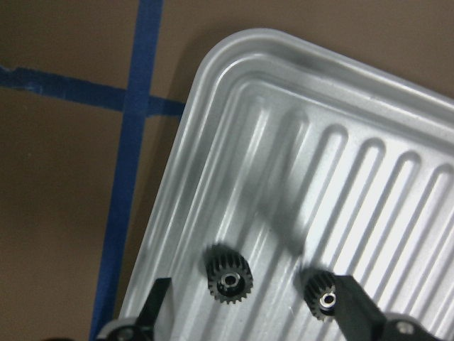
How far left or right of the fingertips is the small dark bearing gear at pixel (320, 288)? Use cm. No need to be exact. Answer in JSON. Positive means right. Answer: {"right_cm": 3}
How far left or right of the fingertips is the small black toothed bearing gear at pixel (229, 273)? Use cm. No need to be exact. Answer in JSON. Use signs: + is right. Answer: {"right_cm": -1}
